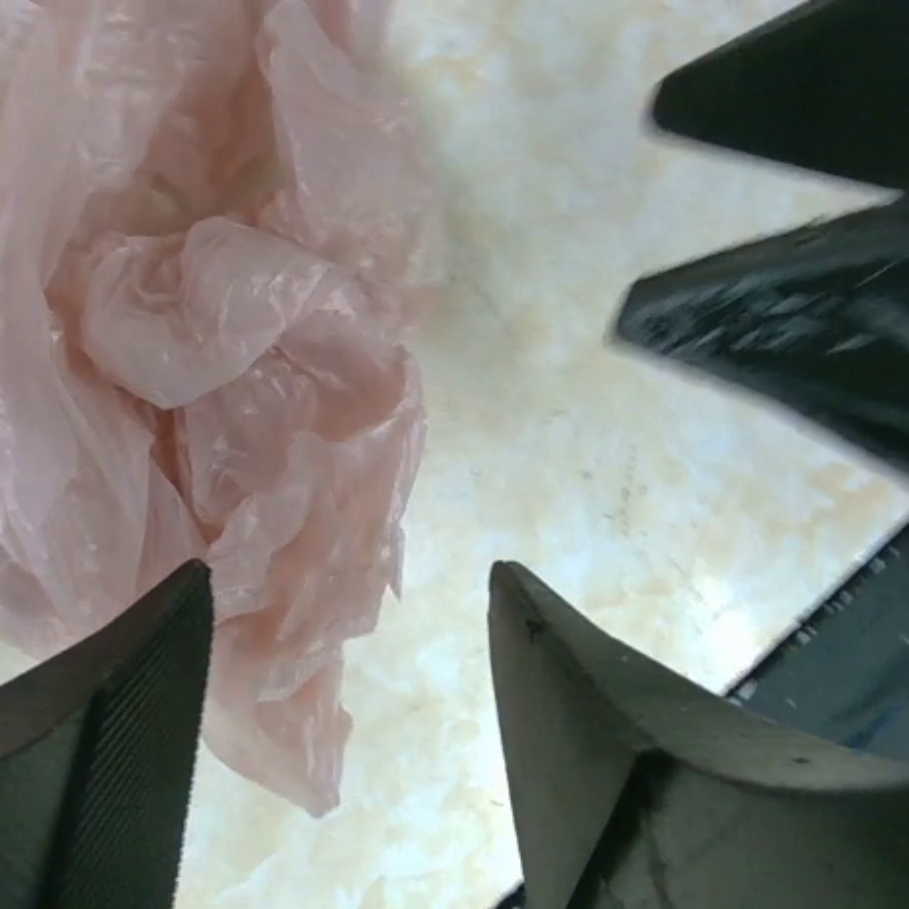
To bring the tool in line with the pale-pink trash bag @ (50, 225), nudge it left.
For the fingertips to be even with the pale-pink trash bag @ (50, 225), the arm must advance 3 inches.
